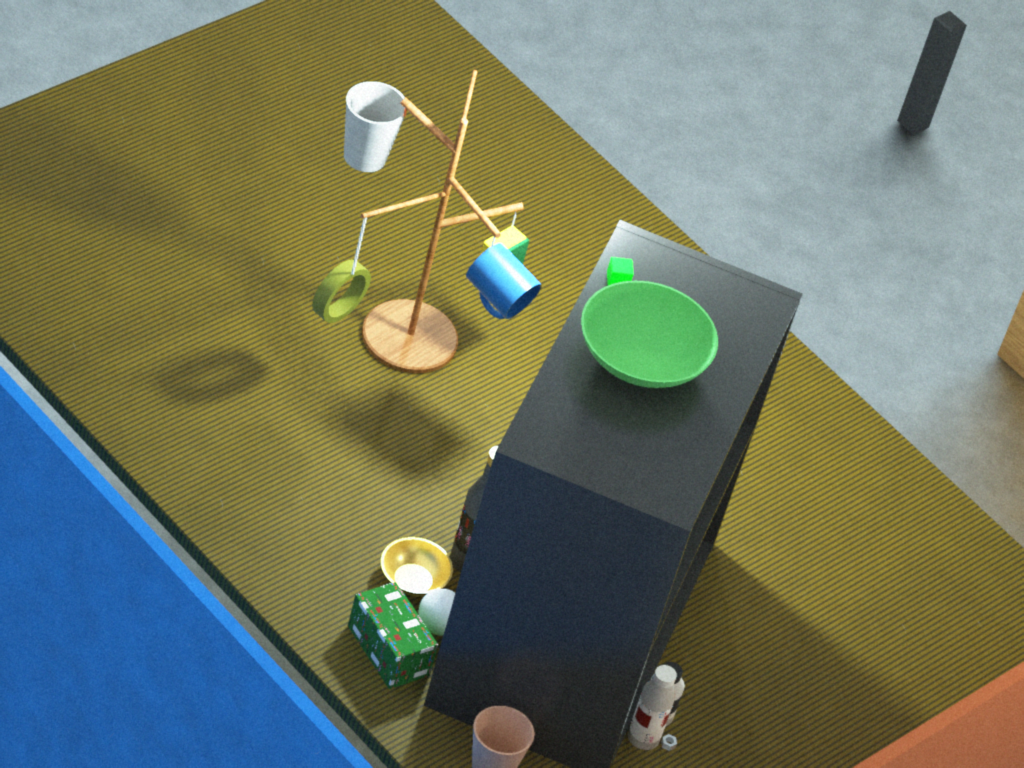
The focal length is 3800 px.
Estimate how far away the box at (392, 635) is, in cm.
535.0
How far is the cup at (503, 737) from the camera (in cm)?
544.7
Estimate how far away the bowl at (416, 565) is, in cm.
554.9
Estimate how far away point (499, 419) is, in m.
5.74
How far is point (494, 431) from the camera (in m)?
5.72
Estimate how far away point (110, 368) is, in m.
5.66
